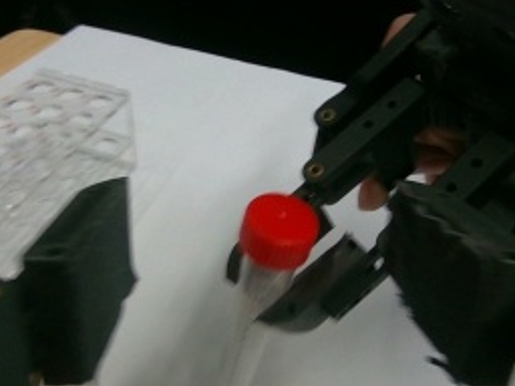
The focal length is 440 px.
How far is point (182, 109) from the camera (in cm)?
42.8
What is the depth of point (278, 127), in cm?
41.1
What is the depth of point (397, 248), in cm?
9.3
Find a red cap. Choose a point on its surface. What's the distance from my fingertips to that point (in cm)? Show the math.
Where the fingertips would meet: at (256, 224), depth ≈ 11.4 cm
Red cap: at (280, 230), depth ≈ 11.7 cm
Forward = object depth - fingertip depth = 11.7 - 11.4 = 0.3 cm
Right of the fingertips ≈ 0.7 cm
Down from the fingertips ≈ 0.2 cm
Straight-line distance = √(forward² + right² + down²) = √(0.3² + 0.7² + 0.2²) = 0.8 cm
